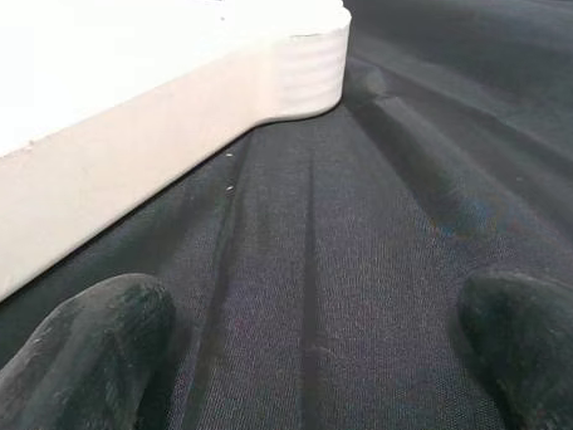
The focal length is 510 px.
Which one's nearer, the spot at (x=396, y=397) or the spot at (x=207, y=135)? Format: JSON Answer: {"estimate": "spot at (x=396, y=397)"}
Depth check: is the spot at (x=292, y=20) in front of the spot at (x=437, y=409) from the camera's point of view? Format: JSON Answer: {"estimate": false}
What is the depth value of the spot at (x=329, y=180)? Report lengths in millimeters. A rough figure will do. Format: JSON Answer: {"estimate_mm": 177}
Q: distance between the spot at (x=396, y=397) and the spot at (x=529, y=186)? Report lengths in millimeters. A rough figure will do. Format: JSON Answer: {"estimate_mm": 109}
From the camera, how far is the spot at (x=83, y=369)? Report lengths in millimeters. A rough figure will do. Format: JSON Answer: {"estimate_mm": 64}
